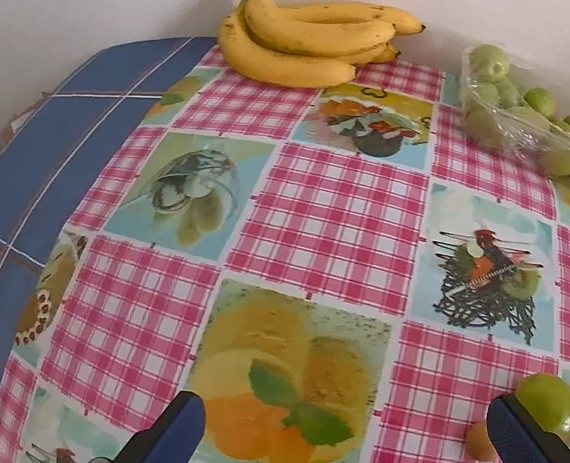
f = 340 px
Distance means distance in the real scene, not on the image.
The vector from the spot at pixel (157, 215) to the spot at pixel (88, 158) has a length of one hundred forty millimetres.
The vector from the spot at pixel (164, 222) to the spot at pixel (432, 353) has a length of two hundred thirteen millimetres.
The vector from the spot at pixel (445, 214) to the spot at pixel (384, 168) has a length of sixty-two millimetres.
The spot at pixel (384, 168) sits two hundred sixty-four millimetres from the camera.
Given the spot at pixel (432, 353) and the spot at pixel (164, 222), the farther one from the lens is the spot at pixel (164, 222).
